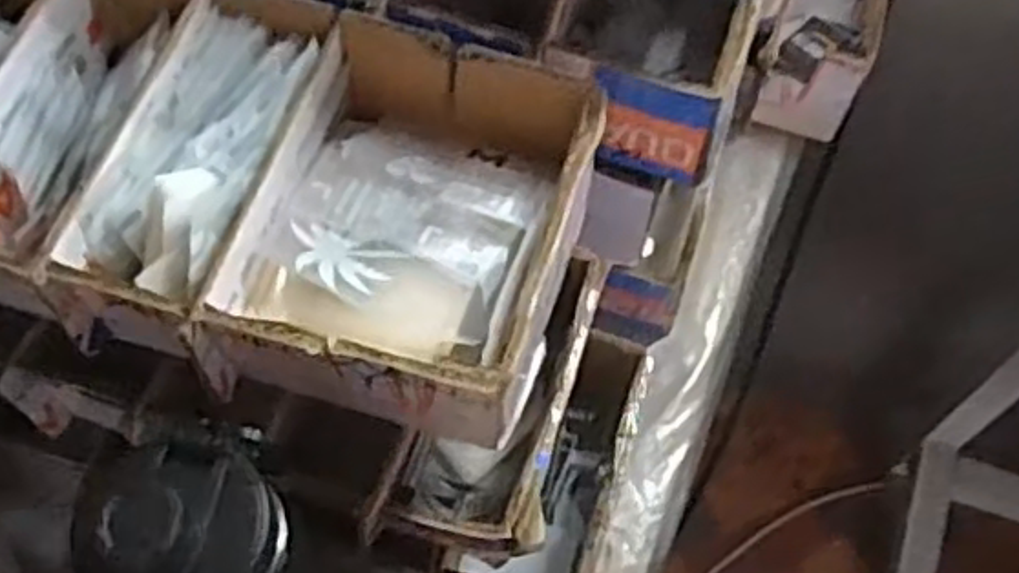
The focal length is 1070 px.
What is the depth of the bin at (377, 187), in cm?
47.7
